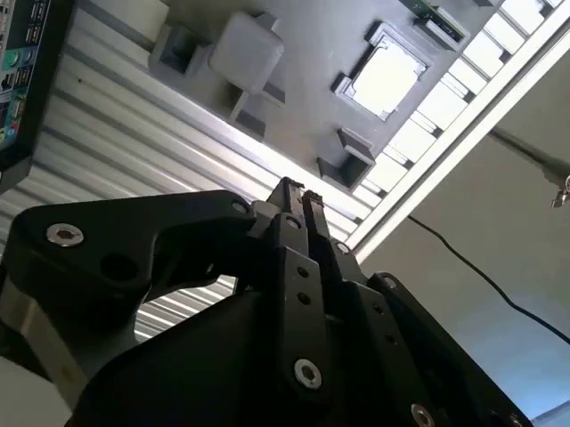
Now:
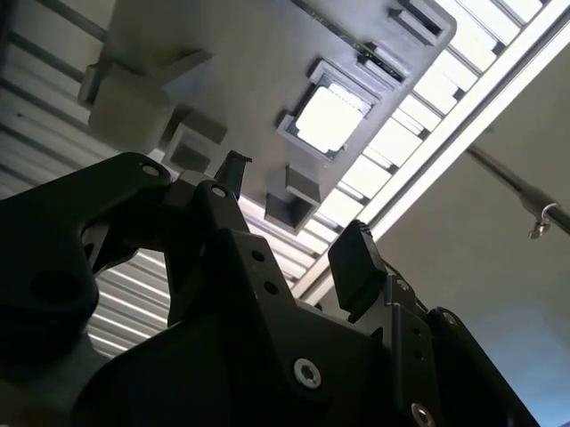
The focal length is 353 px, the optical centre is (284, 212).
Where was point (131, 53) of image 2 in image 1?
[196, 16]
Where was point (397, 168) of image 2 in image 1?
[442, 131]
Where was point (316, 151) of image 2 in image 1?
[370, 113]
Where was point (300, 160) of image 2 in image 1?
[352, 124]
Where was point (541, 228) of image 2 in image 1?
[564, 196]
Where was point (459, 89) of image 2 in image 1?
[505, 52]
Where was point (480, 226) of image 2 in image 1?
[480, 211]
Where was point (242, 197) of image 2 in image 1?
[295, 163]
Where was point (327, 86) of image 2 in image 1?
[385, 48]
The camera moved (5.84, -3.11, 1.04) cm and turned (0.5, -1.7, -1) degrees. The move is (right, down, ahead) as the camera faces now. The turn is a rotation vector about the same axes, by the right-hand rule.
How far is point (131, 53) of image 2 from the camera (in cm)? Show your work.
In image 1: (196, 16)
Lens distortion: small
Corrected for the turn = (196, 16) rotated by (-0.5, 1.7, 1) degrees = (211, 20)
Parallax in x = 211 - 131 = 80 px
Pixels from centre = 211 - 284 = -73 px
Depth = (focal length * move right - pixels from centre * move ahead) / parallax = (353 * 5.84 - (-73) * 1.04) / 80 = (2061.52 - (-75.92)) / 80 = 2137.44 / 80 = 26.7 cm
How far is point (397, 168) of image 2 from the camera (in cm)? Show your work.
In image 1: (442, 131)
Lens distortion: small
Corrected for the turn = (442, 131) rotated by (-0.5, 1.7, 1) degrees = (456, 136)
Parallax in x = 456 - 397 = 59 px
Pixels from centre = 456 - 284 = 172 px
Depth = (focal length * move right - pixels from centre * move ahead) / parallax = (353 * 5.84 - 172 * 1.04) / 59 = (2061.52 - 178.88) / 59 = 1882.64 / 59 = 31.9 cm
